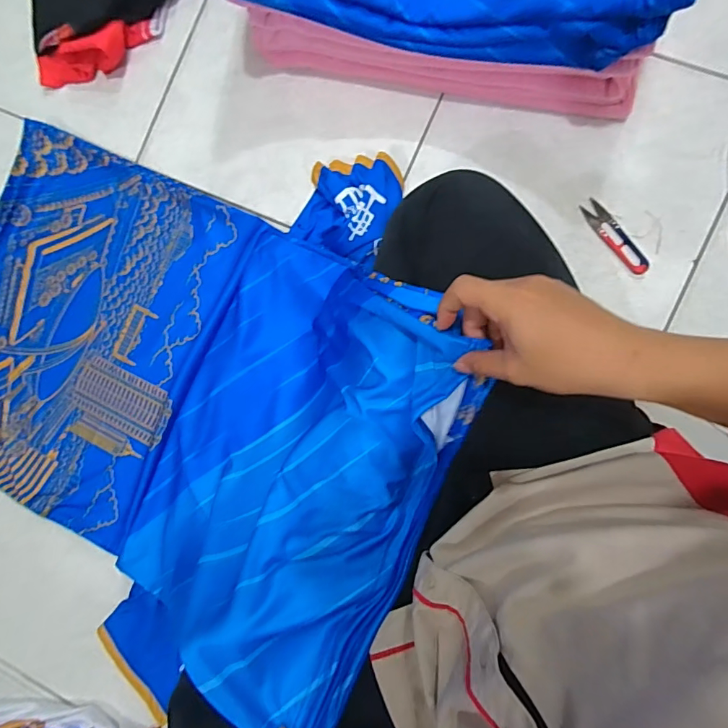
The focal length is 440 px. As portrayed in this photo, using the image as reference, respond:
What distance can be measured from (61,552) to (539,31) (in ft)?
3.207

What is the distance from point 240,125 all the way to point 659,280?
636mm

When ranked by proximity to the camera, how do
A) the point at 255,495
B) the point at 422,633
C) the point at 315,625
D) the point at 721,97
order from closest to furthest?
the point at 422,633 < the point at 315,625 < the point at 255,495 < the point at 721,97

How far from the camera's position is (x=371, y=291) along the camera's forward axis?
464 mm

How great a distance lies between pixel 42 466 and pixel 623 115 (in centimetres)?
97.7

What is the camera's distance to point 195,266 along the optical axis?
651 mm

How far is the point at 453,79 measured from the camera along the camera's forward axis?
25.02 inches

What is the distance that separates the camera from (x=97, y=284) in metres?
0.661

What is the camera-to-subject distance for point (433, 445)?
0.485 meters

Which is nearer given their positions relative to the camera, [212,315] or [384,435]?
[384,435]

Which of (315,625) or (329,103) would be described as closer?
(315,625)

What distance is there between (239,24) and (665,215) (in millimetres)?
678

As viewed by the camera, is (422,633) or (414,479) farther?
(414,479)

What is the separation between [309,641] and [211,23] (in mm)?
873

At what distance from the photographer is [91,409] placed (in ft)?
2.149

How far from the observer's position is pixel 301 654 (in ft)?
1.534

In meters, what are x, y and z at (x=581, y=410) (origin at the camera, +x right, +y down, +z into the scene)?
(0.241, 0.053, 0.522)

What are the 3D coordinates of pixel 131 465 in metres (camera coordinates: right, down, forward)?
(-0.354, 0.154, 0.641)

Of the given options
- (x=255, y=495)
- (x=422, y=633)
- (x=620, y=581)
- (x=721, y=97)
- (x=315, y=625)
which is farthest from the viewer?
(x=721, y=97)

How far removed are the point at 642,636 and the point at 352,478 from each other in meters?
0.292

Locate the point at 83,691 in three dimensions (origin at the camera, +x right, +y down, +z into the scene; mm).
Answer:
(-440, 510, 655)

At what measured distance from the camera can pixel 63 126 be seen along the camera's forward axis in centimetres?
68.6

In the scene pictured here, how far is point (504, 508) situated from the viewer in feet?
1.388
